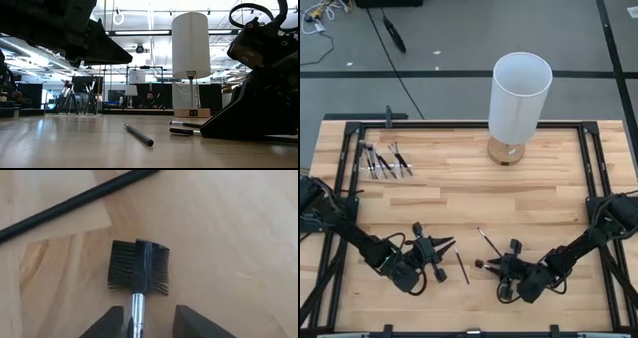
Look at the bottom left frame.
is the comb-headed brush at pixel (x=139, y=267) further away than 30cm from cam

No

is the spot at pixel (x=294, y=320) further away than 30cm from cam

No

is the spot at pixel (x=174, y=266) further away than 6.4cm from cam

Yes

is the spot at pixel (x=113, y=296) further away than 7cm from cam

Yes

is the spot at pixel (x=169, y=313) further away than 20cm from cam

No

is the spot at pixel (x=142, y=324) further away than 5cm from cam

Yes

